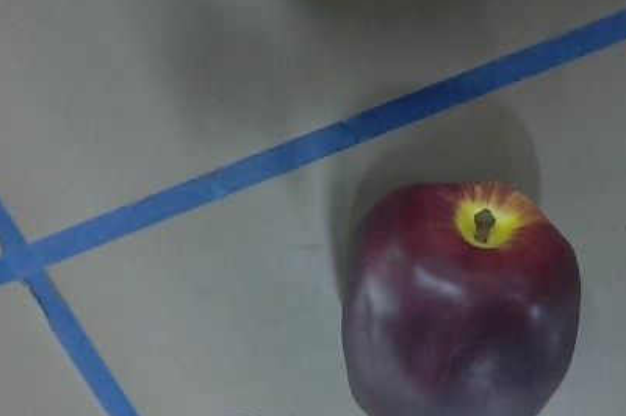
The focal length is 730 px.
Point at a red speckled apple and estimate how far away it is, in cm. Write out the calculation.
Location: (462, 286)
Opposite edges: (343, 321), (578, 321)
Size in the image = 578 − 343 = 235 px
Real size ≈ 7.1 cm
Depth = focal length × real size / size in the image = 730 × 7.1 / 235 = 22.1 cm
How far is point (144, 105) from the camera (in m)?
0.23
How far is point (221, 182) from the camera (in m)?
0.24
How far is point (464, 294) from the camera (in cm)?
20.6
